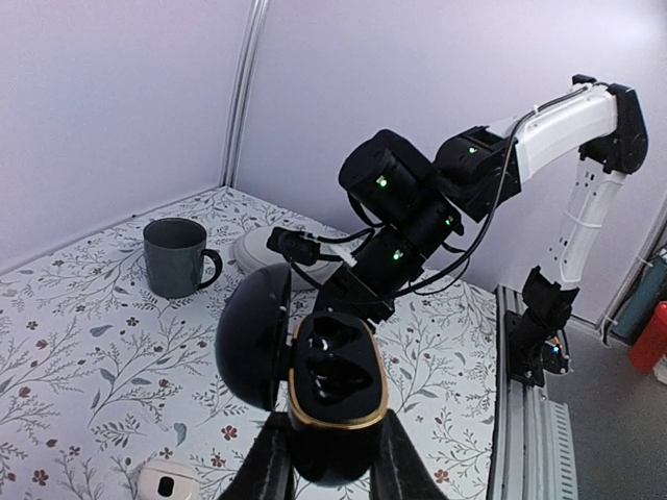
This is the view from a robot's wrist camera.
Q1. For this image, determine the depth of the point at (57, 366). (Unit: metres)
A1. 0.304 m

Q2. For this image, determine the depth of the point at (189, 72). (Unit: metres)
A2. 0.646 m

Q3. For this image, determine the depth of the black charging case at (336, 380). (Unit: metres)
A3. 0.078 m

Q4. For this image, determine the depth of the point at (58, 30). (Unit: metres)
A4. 0.351 m

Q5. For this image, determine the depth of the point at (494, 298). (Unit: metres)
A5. 0.686 m

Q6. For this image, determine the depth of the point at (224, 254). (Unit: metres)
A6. 0.600 m

